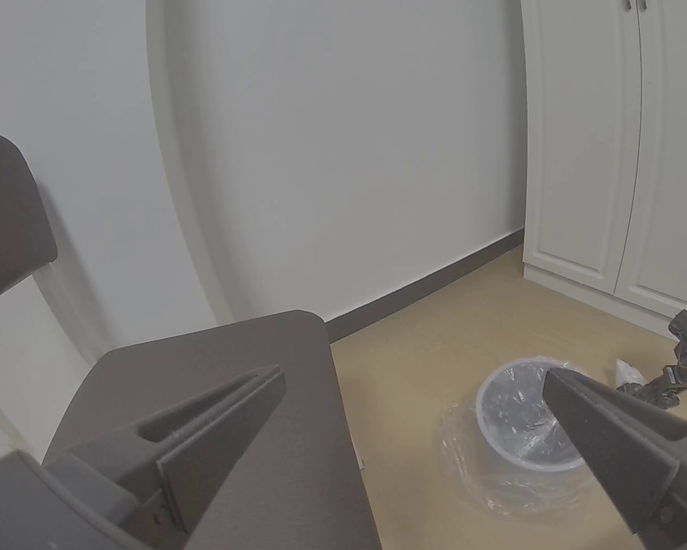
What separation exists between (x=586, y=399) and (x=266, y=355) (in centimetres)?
34.2

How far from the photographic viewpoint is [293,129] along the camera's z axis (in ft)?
2.305

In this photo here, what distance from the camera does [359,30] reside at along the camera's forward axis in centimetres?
64.0

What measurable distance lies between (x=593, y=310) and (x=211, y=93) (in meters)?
1.373

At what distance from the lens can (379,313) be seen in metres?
1.062

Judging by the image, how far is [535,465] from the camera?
311 mm

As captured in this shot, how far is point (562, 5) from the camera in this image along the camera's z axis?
0.454 meters

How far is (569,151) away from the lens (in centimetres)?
67.9

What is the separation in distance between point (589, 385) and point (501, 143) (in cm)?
126.7

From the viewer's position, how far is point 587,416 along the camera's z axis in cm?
5.6

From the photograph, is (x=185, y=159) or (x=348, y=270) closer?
(x=185, y=159)

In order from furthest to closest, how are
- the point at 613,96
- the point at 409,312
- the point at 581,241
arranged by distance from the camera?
the point at 409,312 → the point at 581,241 → the point at 613,96

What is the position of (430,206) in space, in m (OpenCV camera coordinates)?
(0.310, -0.245, 0.984)

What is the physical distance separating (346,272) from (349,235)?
0.124 m

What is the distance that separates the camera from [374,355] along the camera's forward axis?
92.4 centimetres

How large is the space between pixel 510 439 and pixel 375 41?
3.385ft

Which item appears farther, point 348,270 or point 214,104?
point 348,270

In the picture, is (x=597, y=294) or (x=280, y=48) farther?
(x=597, y=294)

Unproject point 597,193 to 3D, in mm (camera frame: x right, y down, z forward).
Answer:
(786, -237, 648)

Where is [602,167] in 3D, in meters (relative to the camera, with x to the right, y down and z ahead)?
(0.773, -0.310, 0.597)

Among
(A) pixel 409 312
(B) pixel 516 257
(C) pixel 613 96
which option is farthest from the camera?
(B) pixel 516 257

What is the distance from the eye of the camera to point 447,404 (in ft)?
2.289

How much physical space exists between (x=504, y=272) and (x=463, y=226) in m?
0.309
